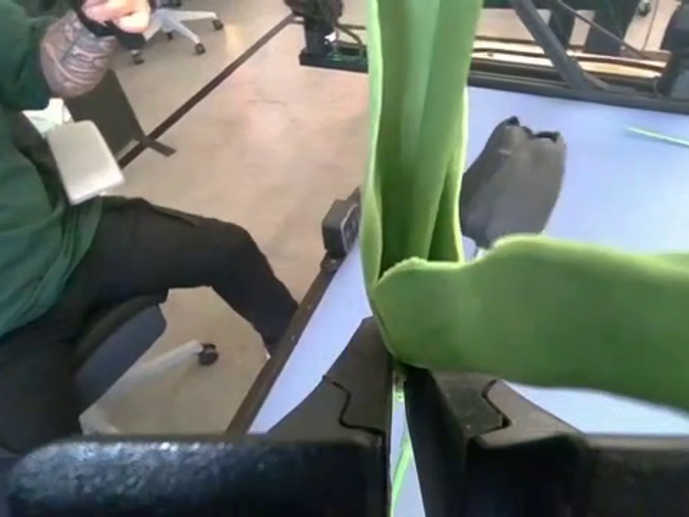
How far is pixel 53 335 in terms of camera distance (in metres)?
0.750

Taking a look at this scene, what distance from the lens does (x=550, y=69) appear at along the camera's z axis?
2.549 ft

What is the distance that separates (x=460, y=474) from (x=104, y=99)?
2351mm

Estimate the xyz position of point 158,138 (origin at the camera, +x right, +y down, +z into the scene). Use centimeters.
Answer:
(-92.5, -59.7, 232.1)

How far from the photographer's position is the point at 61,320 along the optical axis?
0.762 meters

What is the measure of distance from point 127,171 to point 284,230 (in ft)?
2.924

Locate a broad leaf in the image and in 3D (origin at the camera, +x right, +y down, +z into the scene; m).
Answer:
(606, 325), at (0.034, 0.009, 0.059)

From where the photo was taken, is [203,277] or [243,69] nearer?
[203,277]

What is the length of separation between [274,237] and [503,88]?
1143mm

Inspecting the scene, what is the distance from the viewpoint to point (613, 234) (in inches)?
21.16

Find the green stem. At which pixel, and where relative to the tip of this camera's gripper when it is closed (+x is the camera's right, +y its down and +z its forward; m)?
(394, 359), offset (-0.004, -0.001, -0.024)

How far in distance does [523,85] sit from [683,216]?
34.2 cm

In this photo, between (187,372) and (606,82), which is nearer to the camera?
(606,82)

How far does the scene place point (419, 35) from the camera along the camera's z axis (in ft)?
0.275

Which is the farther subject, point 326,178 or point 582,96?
point 326,178

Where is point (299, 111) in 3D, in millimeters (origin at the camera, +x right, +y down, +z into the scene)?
(-230, -755, 2384)

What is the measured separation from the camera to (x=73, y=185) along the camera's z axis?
802mm

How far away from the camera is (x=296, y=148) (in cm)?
216.4

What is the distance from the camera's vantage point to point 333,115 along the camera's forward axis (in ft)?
7.658
